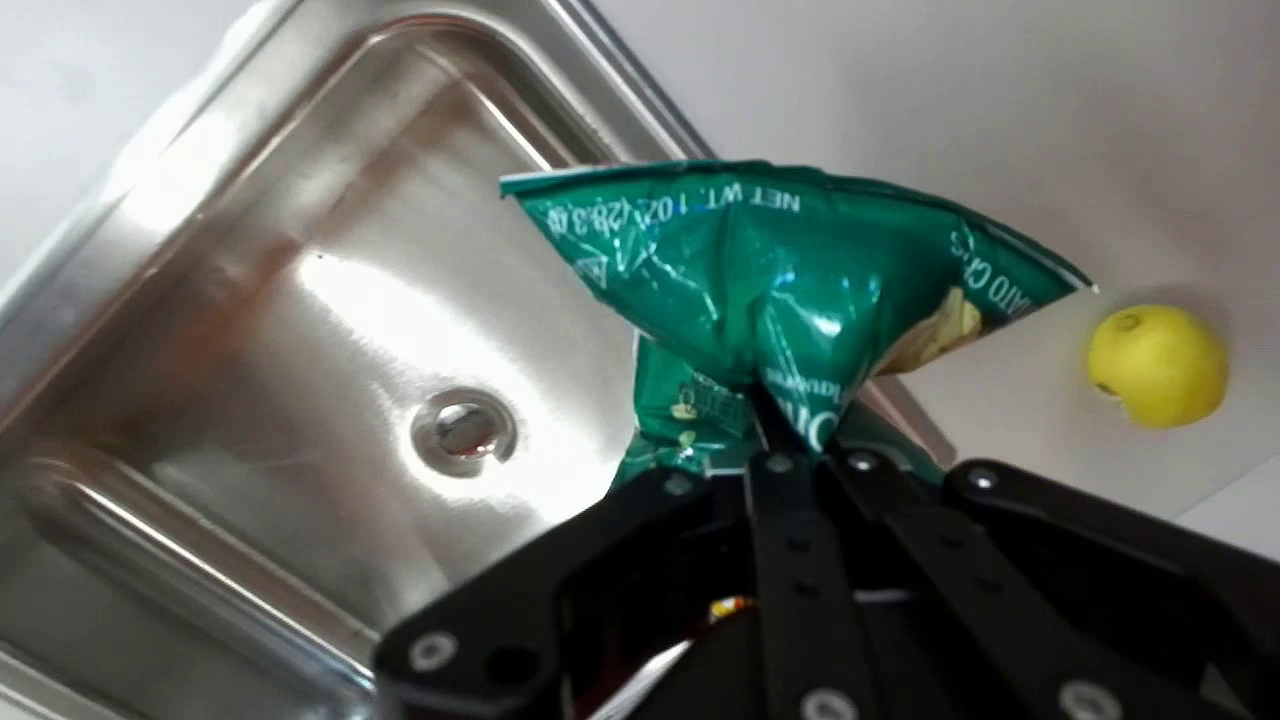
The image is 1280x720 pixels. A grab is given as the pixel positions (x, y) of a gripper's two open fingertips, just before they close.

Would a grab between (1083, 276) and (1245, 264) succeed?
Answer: No

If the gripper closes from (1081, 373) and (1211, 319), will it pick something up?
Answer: Yes

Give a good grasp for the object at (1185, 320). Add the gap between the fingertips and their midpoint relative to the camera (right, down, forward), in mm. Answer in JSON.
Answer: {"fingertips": [[1093, 419], [1199, 292]], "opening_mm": 75, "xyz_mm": [242, 3, 355]}

